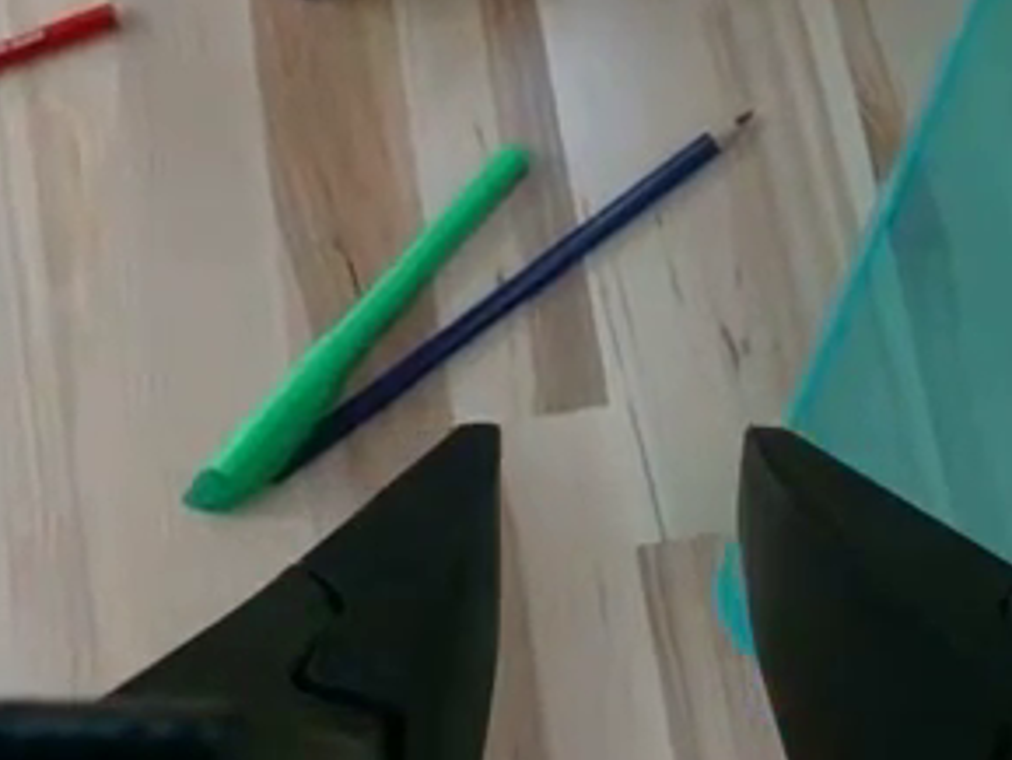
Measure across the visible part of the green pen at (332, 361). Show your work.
Real size ≈ 13.5 cm
Endpoints: (206, 510), (516, 148)
Size in pixels = √((516 − 206)² + (510 − 148)²) = 477 px
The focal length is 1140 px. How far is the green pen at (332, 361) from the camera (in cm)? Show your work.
Distance from the camera = focal length × real size / size in pixels = 1140 × 13.5 / 477 = 32.3 cm
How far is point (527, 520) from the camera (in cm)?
31.5
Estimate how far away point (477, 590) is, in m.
0.081
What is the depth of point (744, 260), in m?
0.328
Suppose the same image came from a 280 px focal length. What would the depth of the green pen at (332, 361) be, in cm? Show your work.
Distance from the camera = focal length × real size / size in pixels = 280 × 13.5 / 477 = 7.9 cm
